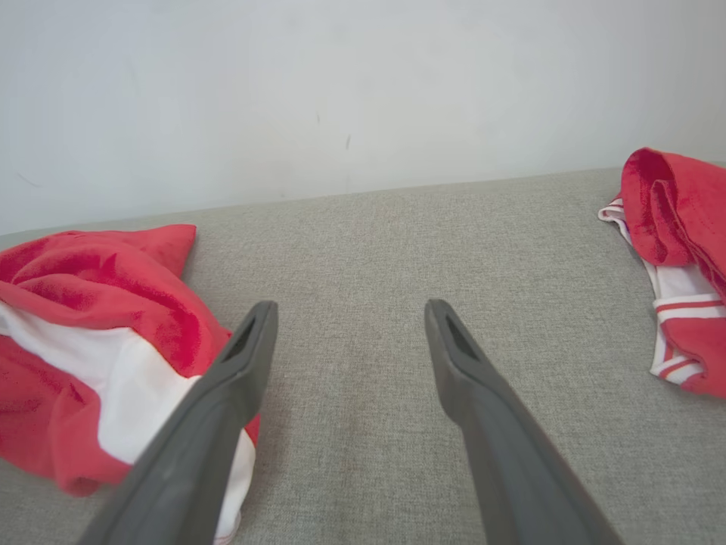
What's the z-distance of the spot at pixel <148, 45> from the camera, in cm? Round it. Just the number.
45
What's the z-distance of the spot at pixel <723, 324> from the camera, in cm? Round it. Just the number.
17
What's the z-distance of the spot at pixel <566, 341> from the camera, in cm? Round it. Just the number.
19
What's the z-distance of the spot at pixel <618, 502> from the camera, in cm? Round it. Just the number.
13
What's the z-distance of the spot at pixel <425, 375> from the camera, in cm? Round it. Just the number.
19
